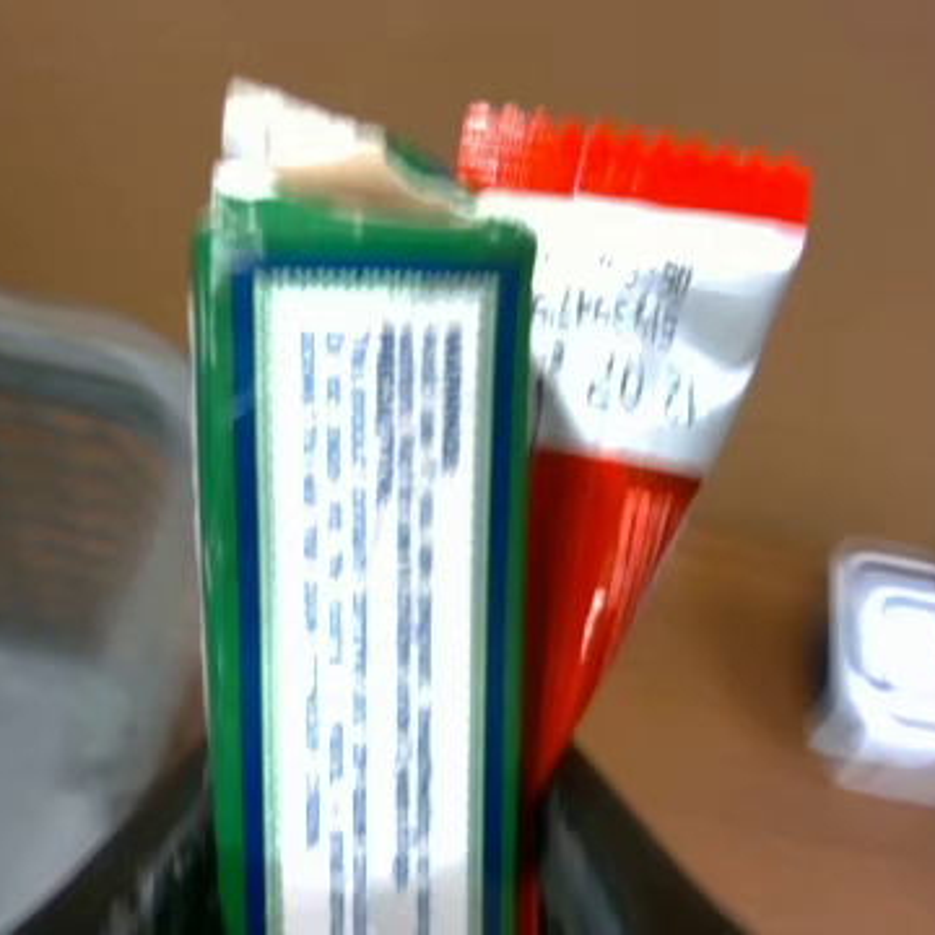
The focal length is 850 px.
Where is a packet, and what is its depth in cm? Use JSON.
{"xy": [362, 286], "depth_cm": 6.2}
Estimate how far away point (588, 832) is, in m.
0.069
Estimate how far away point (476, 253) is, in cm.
6.3
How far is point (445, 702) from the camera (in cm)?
6.8
